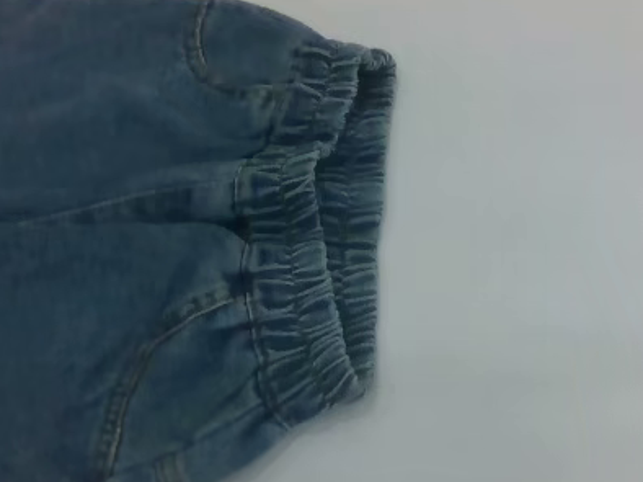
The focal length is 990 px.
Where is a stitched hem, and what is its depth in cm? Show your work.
Position in the image: (310, 188)
Opposite edges: (248, 228), (377, 237)
Span in pixels = √((377 − 248)² + (237 − 228)²) = 129 px
Actual span ≈ 6.5 cm
Depth = focal length × actual span ÷ span in pixels = 990 × 6.5 ÷ 129 = 49.9 cm
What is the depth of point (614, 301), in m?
0.47
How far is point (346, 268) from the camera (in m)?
0.49
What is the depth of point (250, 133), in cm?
53.7
